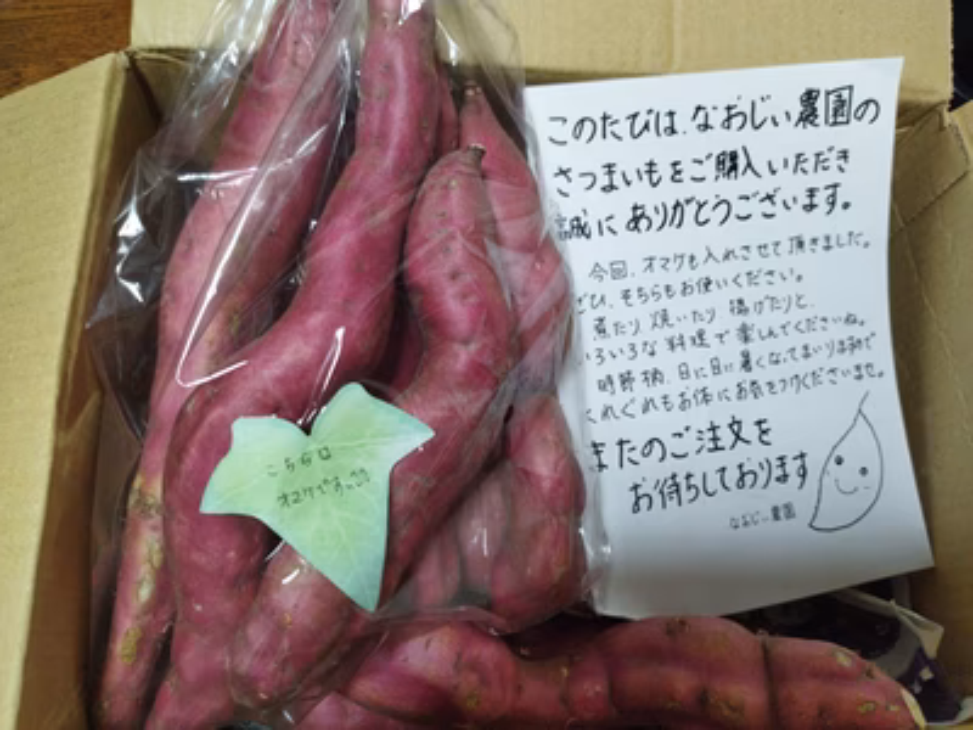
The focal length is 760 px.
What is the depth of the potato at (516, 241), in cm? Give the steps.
Edge pixels: (478, 87), (551, 388)
True size ~ 13.9 cm
Size in pixels = sqrt((551 - 478)**2 + (388 - 87)**2) = 310 px
Depth = focal length * true size / size in pixels = 760 * 13.9 / 310 = 34.1 cm
